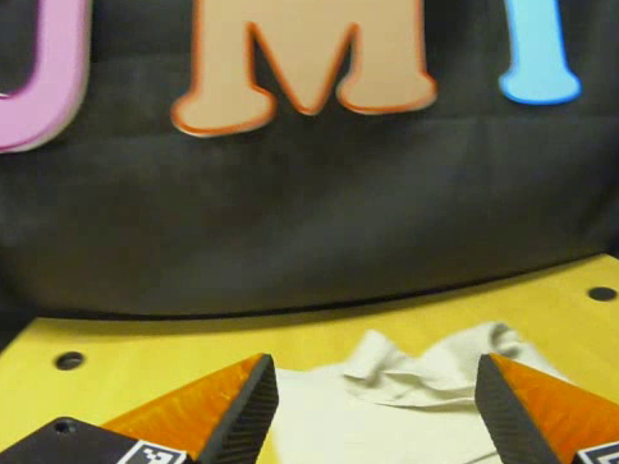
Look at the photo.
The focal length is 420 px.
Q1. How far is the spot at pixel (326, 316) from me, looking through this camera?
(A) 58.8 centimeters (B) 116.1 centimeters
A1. (A) 58.8 centimeters

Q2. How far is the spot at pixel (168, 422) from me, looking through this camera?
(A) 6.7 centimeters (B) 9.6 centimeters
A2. (B) 9.6 centimeters

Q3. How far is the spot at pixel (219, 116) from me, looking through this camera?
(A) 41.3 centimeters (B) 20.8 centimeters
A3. (A) 41.3 centimeters

